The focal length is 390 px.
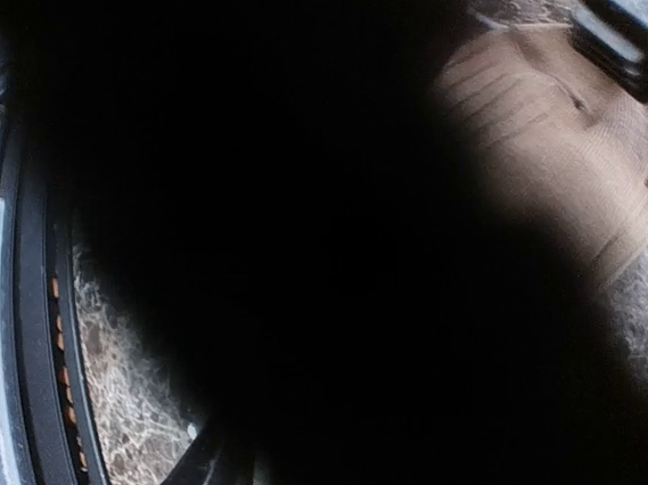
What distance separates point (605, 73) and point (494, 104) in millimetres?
52

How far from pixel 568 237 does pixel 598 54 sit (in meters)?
0.082

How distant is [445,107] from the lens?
119 mm

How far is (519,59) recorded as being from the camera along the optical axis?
4.83 inches

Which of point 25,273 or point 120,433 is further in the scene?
point 25,273

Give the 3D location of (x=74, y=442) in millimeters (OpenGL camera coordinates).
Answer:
(-96, -77, -115)

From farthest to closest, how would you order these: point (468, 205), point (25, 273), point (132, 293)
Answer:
point (25, 273), point (132, 293), point (468, 205)

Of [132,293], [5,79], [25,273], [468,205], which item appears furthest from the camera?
[5,79]

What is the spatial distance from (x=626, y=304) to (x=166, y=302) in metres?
0.147

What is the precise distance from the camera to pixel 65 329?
133mm

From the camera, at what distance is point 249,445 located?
61 millimetres

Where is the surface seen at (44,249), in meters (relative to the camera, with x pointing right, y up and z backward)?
(-0.132, -0.003, -0.152)

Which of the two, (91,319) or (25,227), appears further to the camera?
(25,227)

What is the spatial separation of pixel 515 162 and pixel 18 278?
21.7 centimetres

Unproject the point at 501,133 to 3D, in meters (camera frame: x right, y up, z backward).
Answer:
(0.056, 0.035, -0.112)

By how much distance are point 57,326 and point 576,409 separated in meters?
0.188

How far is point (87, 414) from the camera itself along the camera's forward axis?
117 mm

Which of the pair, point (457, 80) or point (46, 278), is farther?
point (46, 278)

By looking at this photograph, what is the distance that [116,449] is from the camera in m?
0.109

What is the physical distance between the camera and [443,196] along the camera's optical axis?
109mm

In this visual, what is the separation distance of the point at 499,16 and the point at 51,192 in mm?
225

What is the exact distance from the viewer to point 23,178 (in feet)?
0.591

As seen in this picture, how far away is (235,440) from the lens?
54mm
